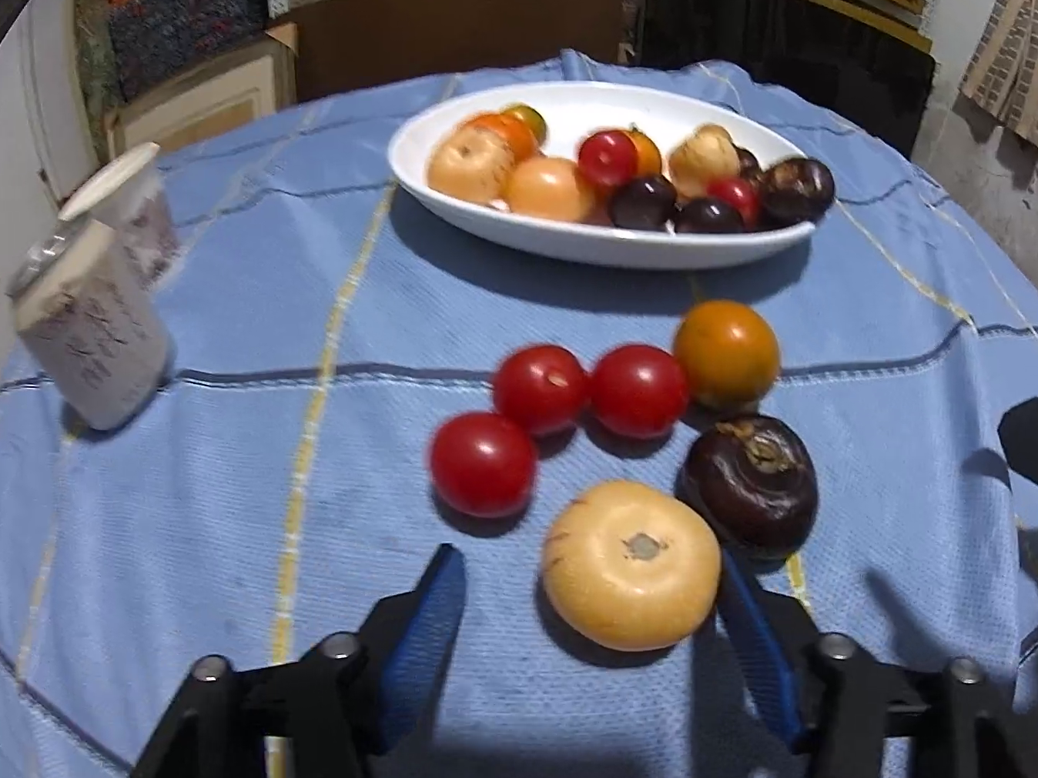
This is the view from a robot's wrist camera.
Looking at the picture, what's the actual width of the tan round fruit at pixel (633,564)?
4.3 cm.
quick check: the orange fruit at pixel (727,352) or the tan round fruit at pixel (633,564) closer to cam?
The tan round fruit.
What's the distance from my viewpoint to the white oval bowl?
16.7 cm.
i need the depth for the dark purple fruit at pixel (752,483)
12.7 cm.
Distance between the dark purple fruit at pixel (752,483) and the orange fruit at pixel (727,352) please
4.2 cm.
